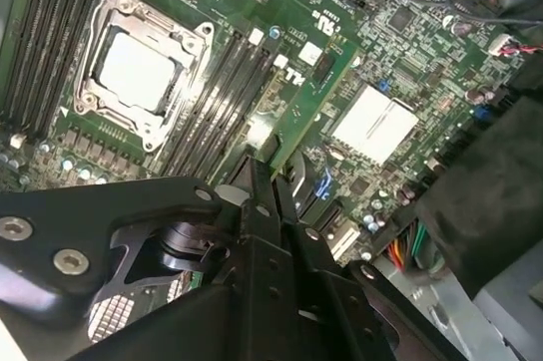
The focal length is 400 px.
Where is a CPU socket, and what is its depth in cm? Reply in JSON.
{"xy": [143, 64], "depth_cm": 26.2}
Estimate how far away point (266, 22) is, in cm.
25.2
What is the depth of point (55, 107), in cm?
28.7
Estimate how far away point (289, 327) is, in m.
0.08
